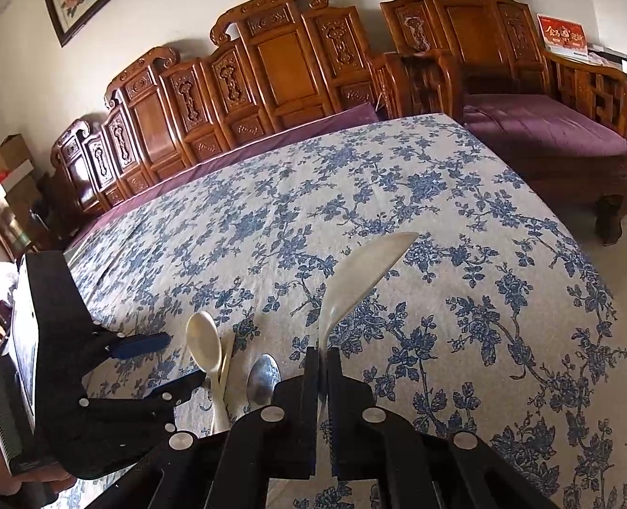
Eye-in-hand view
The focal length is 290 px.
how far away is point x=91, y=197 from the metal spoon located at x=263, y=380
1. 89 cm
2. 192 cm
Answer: 2. 192 cm
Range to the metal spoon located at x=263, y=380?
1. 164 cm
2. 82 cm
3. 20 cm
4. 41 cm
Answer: 3. 20 cm
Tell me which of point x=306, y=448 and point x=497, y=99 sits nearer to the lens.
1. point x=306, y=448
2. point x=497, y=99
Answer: 1. point x=306, y=448
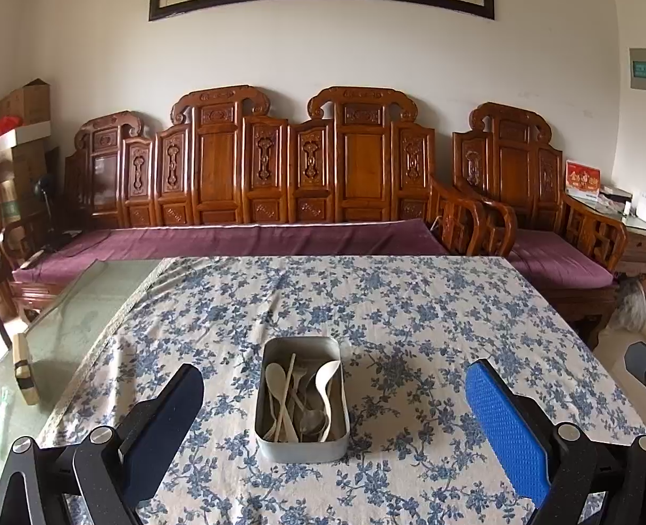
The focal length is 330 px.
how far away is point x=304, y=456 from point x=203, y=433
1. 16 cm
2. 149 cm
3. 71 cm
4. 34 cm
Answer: 1. 16 cm
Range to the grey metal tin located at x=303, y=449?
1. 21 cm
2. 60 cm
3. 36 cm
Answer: 3. 36 cm
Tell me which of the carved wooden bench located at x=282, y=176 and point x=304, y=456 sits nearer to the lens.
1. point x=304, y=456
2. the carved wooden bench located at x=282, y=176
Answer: 1. point x=304, y=456
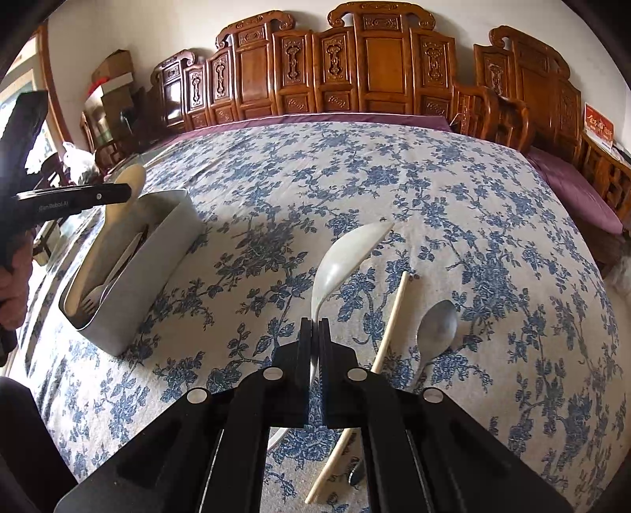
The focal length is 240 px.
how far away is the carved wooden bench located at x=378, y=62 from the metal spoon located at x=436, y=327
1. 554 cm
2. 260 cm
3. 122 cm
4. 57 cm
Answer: 3. 122 cm
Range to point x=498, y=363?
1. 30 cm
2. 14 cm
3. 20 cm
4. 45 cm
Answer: 2. 14 cm
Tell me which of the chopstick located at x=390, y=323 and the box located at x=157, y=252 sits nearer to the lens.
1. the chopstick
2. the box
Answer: 1. the chopstick
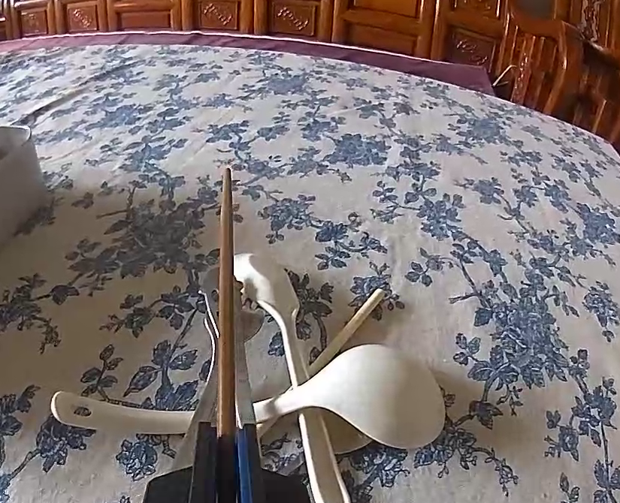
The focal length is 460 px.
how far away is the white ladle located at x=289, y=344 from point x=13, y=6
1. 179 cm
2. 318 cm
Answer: 1. 179 cm
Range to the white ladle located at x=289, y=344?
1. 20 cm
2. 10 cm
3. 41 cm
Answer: 1. 20 cm
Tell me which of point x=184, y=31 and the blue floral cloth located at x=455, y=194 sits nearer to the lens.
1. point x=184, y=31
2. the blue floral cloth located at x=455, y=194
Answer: 2. the blue floral cloth located at x=455, y=194
